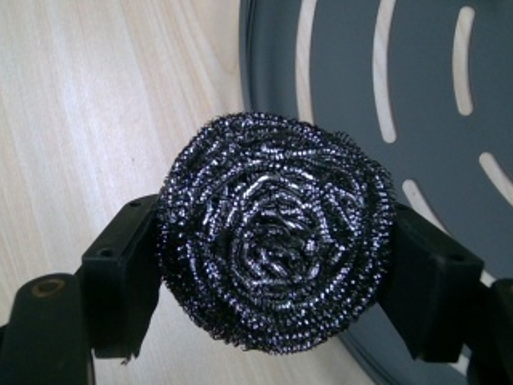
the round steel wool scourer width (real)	5 centimetres
